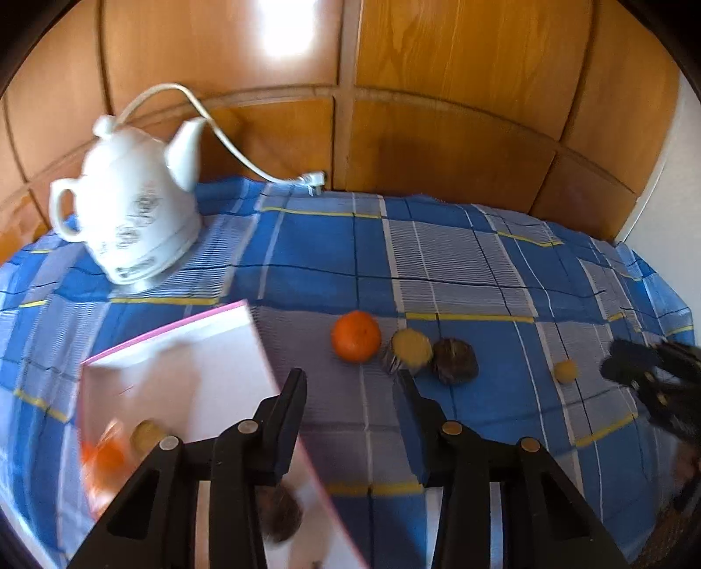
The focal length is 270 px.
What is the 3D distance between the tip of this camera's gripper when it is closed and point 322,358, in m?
0.09

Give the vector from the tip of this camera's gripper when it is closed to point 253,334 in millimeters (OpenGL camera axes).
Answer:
(-70, 13, -60)

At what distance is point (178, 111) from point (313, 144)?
0.22 m

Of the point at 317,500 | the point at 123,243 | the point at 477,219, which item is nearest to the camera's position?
the point at 317,500

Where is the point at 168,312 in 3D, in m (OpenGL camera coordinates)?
(-0.181, -0.007, -0.228)

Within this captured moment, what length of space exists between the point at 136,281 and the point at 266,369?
0.21m

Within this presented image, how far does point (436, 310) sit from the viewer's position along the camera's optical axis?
25.9cm

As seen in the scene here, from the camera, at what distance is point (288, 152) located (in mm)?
343

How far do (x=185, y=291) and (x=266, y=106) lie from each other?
267 millimetres

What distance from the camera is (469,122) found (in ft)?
0.99

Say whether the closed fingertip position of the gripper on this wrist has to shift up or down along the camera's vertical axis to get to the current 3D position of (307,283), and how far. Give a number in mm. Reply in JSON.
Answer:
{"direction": "up", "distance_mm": 56}

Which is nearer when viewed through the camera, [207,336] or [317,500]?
[317,500]

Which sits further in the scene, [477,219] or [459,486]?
[477,219]

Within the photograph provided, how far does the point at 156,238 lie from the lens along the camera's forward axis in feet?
0.72

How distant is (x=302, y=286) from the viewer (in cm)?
25.6

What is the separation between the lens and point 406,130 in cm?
32.0

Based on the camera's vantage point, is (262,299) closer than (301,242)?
Yes

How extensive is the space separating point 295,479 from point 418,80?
17.63 inches

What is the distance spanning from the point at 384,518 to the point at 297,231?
297mm

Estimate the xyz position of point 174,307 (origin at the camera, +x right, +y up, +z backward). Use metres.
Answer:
(-0.175, -0.002, -0.231)

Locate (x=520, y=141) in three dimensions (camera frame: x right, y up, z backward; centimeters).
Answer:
(28.1, 26.7, -31.1)

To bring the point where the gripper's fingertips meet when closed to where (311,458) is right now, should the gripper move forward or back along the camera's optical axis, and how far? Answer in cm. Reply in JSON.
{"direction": "forward", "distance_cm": 3.4}

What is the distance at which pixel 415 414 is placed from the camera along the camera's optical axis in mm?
81

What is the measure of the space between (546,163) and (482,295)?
12.69 inches

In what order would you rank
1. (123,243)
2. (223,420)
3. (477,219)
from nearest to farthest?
(223,420)
(123,243)
(477,219)

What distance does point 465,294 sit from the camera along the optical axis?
27.6cm

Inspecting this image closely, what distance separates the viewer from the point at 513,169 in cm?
35.5
